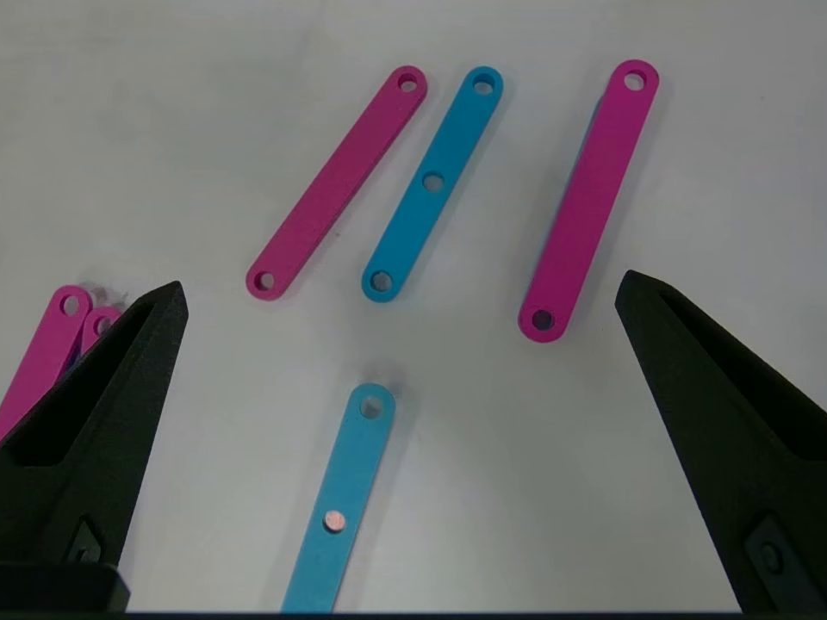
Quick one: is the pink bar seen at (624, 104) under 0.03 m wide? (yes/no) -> yes
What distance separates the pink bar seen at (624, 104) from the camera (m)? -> 0.239 m
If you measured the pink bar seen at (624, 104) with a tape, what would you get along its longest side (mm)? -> 130 mm
